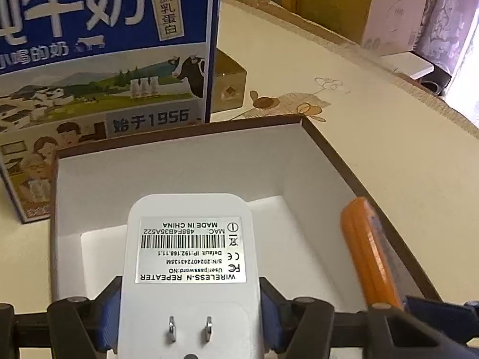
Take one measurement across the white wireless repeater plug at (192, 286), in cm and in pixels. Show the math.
True size ≈ 5.4 cm
Edge pixels: (121, 286), (259, 286)
Apparent size = 259 − 121 = 138 px
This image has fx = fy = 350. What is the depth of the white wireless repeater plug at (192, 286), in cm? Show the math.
Depth = focal length × true size / apparent size = 350 × 5.4 / 138 = 13.7 cm
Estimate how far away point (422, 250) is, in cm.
37.1
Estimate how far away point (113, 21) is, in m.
0.26
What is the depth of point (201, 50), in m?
0.30
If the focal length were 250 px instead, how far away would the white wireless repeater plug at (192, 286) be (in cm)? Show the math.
Depth = focal length × true size / apparent size = 250 × 5.4 / 138 = 9.8 cm
